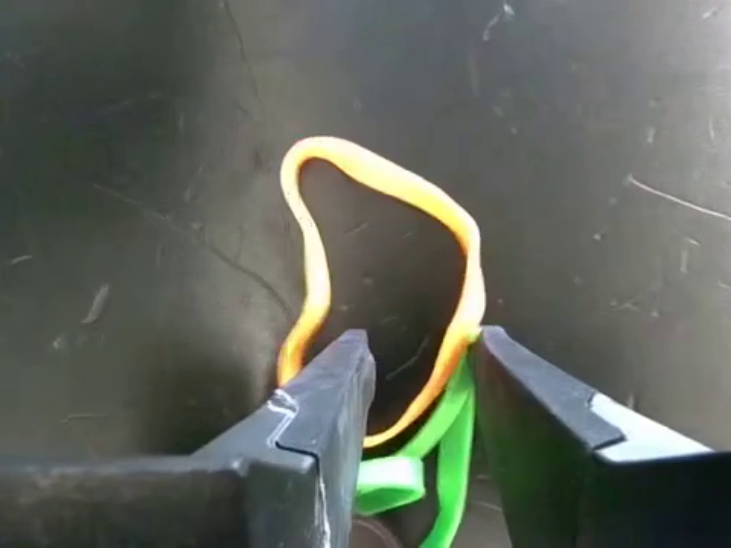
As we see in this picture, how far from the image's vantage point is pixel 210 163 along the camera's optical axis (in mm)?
119

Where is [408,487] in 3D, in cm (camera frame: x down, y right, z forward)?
(4.4, 0.9, 10.2)

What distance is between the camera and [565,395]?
2.88 inches

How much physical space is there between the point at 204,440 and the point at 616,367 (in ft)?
0.31

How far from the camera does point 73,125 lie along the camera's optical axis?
0.12 metres

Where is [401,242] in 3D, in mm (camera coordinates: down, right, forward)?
(-7, 8, 116)

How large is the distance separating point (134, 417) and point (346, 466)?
62 mm

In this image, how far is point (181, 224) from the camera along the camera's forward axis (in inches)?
4.62

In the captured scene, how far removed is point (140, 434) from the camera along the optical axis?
11.2 centimetres

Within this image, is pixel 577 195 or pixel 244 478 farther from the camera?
pixel 577 195

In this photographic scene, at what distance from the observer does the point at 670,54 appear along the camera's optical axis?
120 millimetres

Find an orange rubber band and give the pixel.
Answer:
(354,198)

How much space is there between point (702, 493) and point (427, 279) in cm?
7.6

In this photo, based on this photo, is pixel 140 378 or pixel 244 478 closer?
pixel 244 478

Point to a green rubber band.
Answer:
[434, 448]

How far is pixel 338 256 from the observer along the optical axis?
116mm

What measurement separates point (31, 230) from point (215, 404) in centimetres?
6.0

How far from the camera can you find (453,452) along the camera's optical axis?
0.355ft
